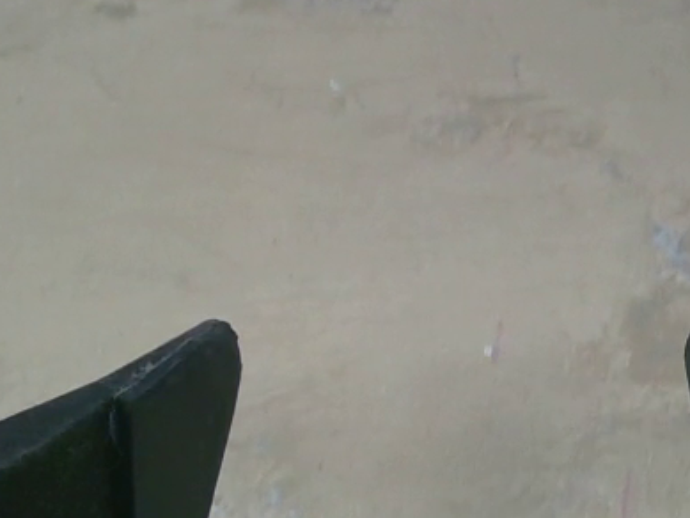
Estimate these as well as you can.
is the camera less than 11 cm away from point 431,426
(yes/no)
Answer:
No
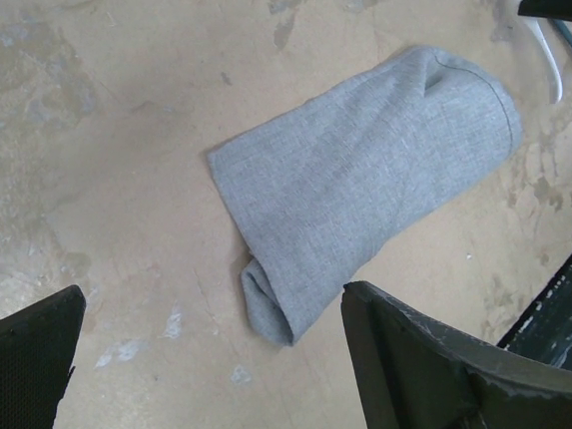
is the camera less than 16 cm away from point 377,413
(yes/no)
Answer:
Yes
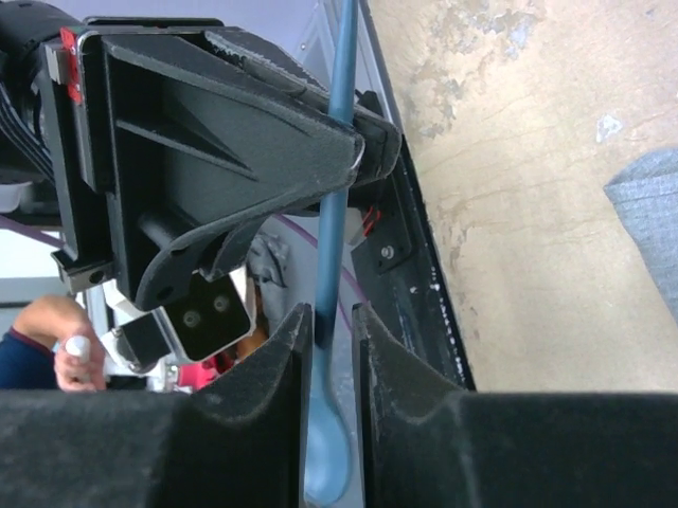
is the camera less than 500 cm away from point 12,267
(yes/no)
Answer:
Yes
